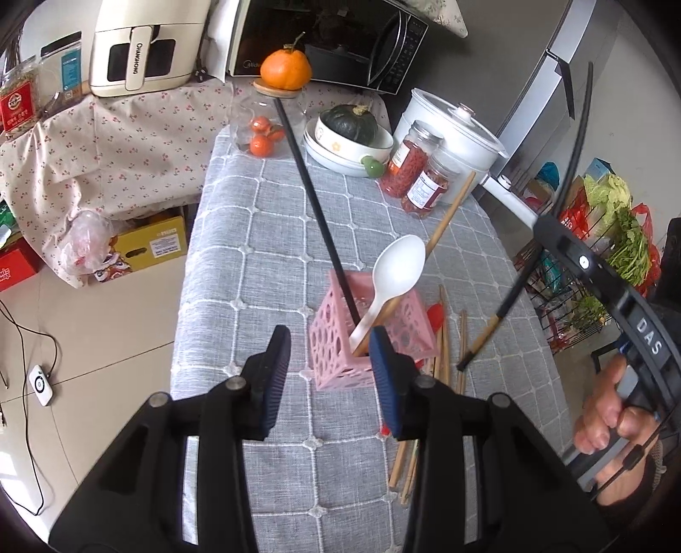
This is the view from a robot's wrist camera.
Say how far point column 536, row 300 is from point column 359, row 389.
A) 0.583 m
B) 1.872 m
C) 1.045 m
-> A
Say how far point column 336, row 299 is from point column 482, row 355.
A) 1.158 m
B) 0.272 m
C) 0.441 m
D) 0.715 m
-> B
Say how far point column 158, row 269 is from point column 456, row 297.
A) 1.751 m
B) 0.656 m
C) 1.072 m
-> B
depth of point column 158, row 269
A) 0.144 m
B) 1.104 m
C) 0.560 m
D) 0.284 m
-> C
